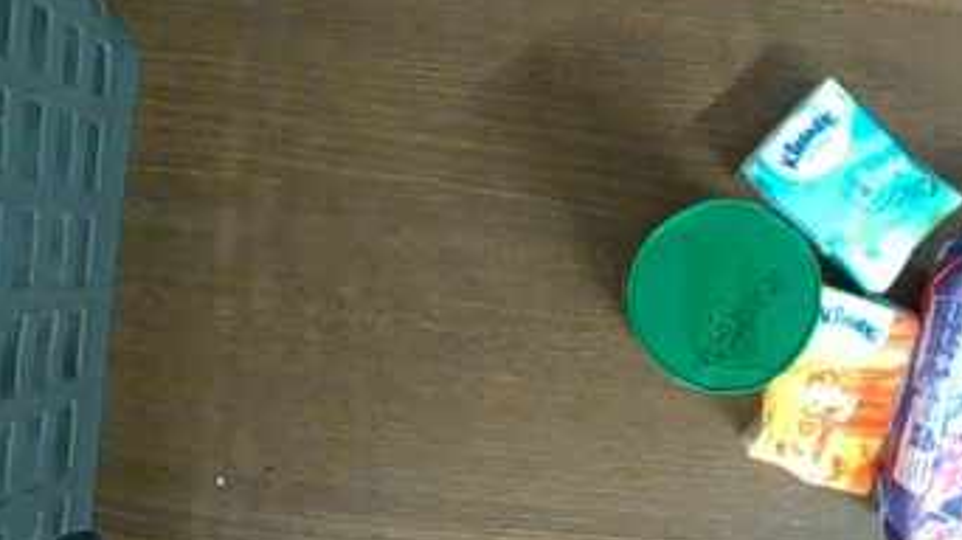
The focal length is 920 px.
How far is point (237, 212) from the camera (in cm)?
40.1
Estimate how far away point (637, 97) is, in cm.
39.7
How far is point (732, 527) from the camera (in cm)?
39.2
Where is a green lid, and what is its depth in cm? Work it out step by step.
Location: (721, 293)
Endpoints: (680, 381), (767, 208)
Span in the image = sqrt((767 - 680)^2 + (381 - 208)^2) = 194 px
Physical span: about 6.6 cm
Depth = focal length * physical span / span in the image = 920 * 6.6 / 194 = 31.3 cm
